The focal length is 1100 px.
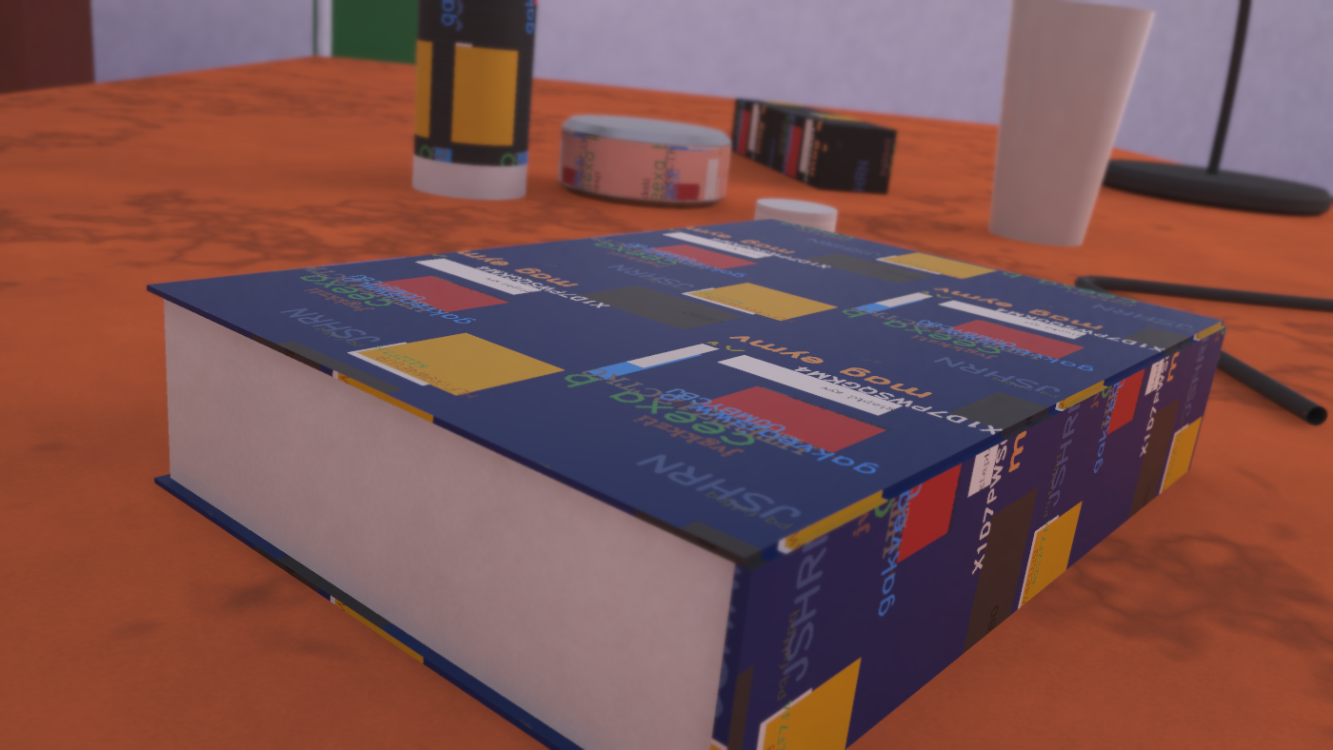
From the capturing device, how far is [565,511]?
0.403 feet

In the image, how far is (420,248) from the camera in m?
0.383

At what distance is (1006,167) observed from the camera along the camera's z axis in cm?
54.0

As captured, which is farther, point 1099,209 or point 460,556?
point 1099,209

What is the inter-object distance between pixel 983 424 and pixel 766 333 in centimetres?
4.6

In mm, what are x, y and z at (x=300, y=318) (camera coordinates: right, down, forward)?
(-55, -9, 165)

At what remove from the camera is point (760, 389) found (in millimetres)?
155

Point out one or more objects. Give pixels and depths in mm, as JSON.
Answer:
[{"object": "can", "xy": [644, 162], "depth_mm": 511}, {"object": "box", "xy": [814, 146], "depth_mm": 656}]

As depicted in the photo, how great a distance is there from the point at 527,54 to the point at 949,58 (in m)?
3.504

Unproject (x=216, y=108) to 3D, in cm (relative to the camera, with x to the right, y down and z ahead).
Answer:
(-30.4, -18.0, 74.1)

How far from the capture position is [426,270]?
203mm

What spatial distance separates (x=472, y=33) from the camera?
0.472 m

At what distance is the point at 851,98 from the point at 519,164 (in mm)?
3288

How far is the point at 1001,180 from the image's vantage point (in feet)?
1.789

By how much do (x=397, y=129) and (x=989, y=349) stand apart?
1.989 feet

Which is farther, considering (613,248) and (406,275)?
(613,248)

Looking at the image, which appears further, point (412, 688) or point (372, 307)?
point (372, 307)

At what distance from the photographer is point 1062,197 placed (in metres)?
0.529
